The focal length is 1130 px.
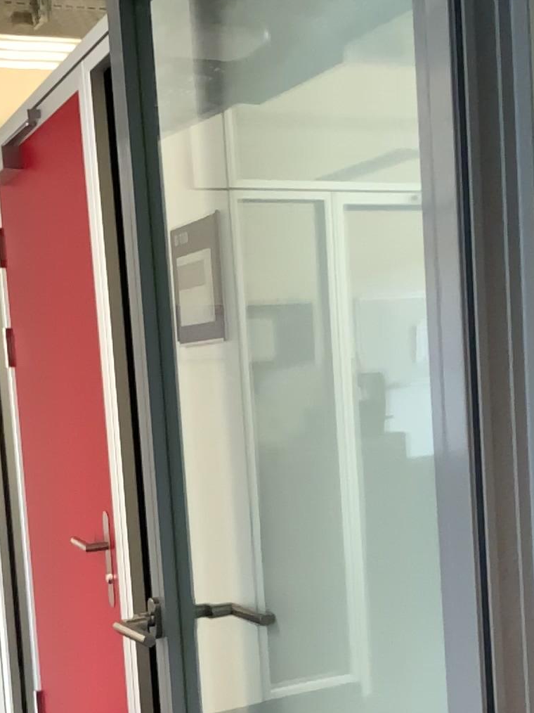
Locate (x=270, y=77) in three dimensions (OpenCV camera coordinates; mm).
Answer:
(5, -404, 1697)

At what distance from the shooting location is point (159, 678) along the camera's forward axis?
1.80m

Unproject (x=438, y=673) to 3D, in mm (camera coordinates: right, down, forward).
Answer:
(211, 387, 1356)

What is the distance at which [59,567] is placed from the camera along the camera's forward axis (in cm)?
318

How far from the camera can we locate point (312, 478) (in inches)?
64.6

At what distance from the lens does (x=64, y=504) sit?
3122mm

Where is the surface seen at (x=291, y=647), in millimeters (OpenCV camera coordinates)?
(39, 453, 1736)

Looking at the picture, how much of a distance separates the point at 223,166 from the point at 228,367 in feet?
1.07

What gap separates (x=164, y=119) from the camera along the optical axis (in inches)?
78.0

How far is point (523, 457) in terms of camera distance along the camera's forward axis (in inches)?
43.0

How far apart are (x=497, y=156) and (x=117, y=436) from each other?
943 millimetres

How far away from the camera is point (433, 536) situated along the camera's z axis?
4.42ft

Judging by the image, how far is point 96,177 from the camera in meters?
1.87

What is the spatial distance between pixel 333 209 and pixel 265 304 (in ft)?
0.85

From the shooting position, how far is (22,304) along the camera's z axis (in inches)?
127
